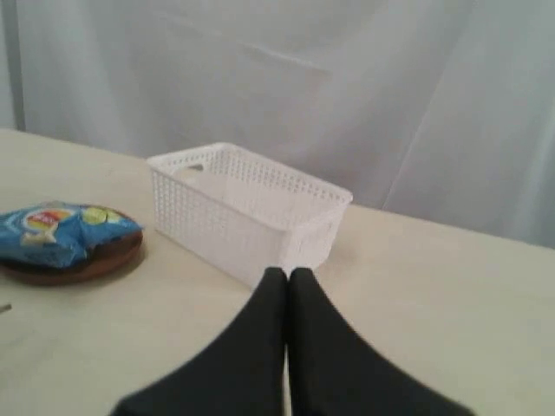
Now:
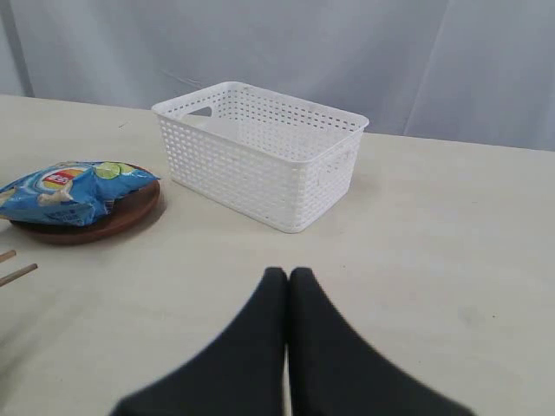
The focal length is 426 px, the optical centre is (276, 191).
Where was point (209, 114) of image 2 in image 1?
[200, 170]
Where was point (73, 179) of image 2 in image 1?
[59, 222]
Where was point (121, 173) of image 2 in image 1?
[107, 220]
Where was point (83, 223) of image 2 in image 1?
[61, 265]
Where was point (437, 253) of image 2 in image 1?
[408, 333]
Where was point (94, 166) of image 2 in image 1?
[81, 211]
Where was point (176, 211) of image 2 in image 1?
[156, 263]
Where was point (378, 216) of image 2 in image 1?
[354, 289]
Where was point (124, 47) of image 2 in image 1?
[125, 95]
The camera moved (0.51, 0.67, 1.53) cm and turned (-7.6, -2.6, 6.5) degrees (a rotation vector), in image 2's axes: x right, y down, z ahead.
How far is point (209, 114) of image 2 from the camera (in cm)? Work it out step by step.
Match in image 1: (200, 170)
Lens distortion: small
Without the rotation = (200, 170) rotated by (7.6, 2.6, -6.5) degrees = (214, 121)
Disparity in y = 121 - 114 = 7 px, too small to triangulate
Depth by eye: about 59.2 cm
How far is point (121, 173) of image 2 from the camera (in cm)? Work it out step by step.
Match in image 1: (107, 220)
Lens distortion: small
Without the rotation = (107, 220) rotated by (7.6, 2.6, -6.5) degrees = (131, 181)
Disparity in x = 131 - 121 = 10 px
Pixels from centre = 131 - 276 = -145 px
Depth = (focal length * move right - pixels from centre * move ahead) / disparity = (426 * 0.51 - (-145) * 1.53) / 10 = (217.26 - (-221.85)) / 10 = 439.11 / 10 = 43.9 cm
